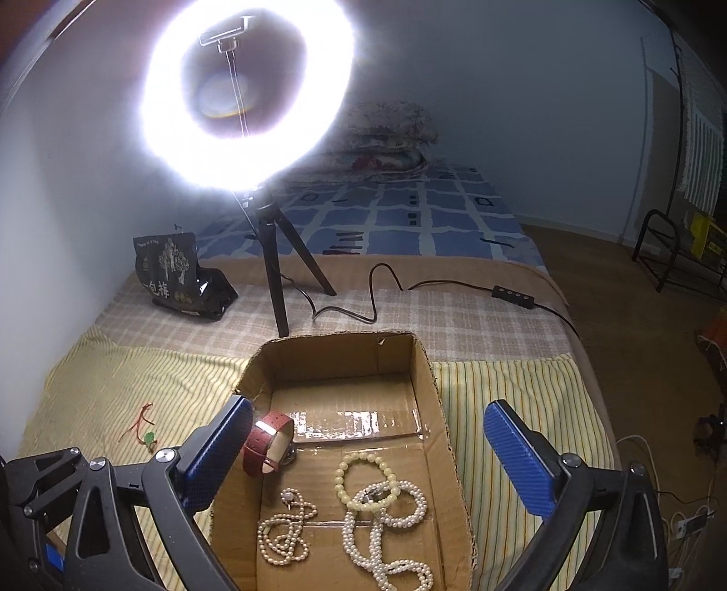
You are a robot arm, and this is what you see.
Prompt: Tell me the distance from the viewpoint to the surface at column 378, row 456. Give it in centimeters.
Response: 24 centimetres

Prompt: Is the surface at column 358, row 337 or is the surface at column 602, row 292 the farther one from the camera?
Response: the surface at column 602, row 292

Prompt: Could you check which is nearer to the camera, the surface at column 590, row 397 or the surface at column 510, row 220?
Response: the surface at column 590, row 397

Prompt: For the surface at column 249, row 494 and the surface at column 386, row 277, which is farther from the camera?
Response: the surface at column 386, row 277

